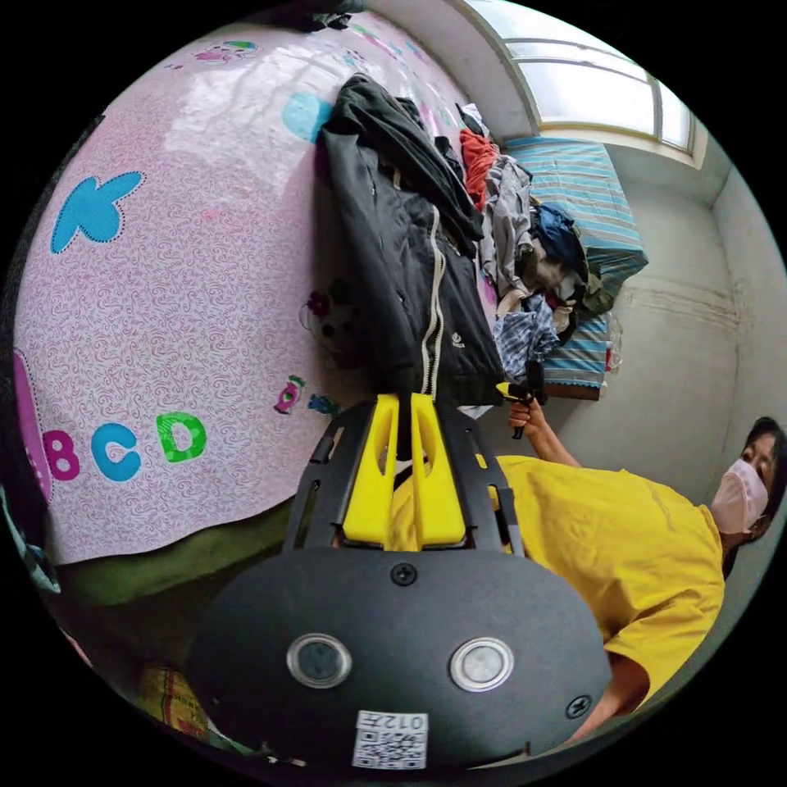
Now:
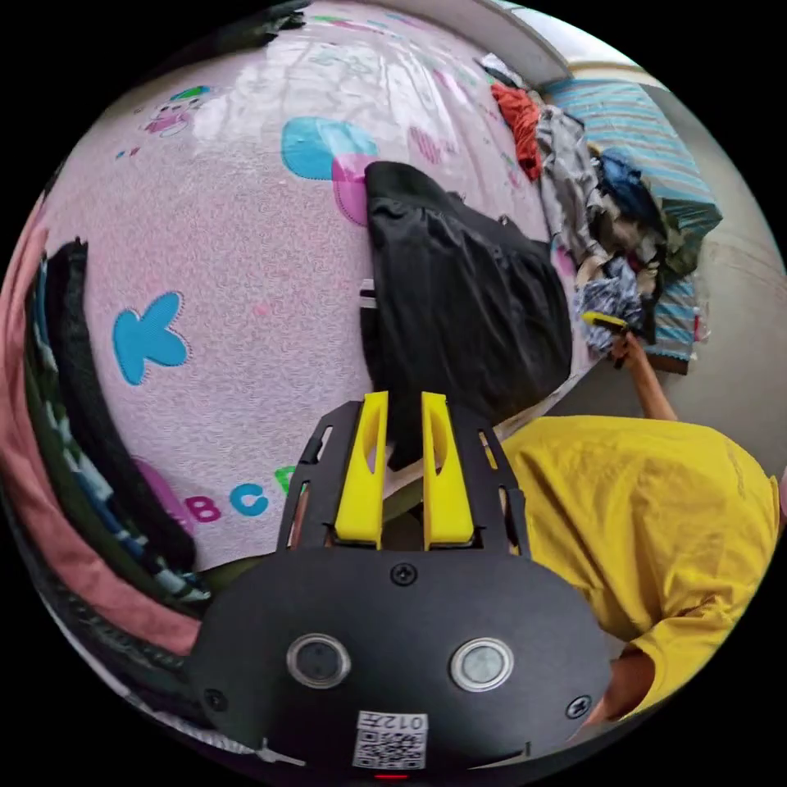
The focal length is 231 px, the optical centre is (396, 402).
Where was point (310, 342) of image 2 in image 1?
[246, 261]
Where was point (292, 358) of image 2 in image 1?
[221, 271]
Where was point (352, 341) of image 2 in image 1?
[290, 277]
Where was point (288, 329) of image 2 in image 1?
[227, 241]
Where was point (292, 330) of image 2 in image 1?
[231, 243]
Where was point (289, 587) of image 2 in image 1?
on the gripper
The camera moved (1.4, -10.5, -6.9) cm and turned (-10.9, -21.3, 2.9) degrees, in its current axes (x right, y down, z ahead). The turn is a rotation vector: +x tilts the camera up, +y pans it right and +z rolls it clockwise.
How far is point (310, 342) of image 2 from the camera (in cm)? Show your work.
In image 1: (246, 261)
Lens distortion: too large to triangulate
Estimated depth ≈ 27.2 cm
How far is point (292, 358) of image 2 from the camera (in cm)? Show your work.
In image 1: (221, 271)
Lens distortion: too large to triangulate
Estimated depth ≈ 26.5 cm
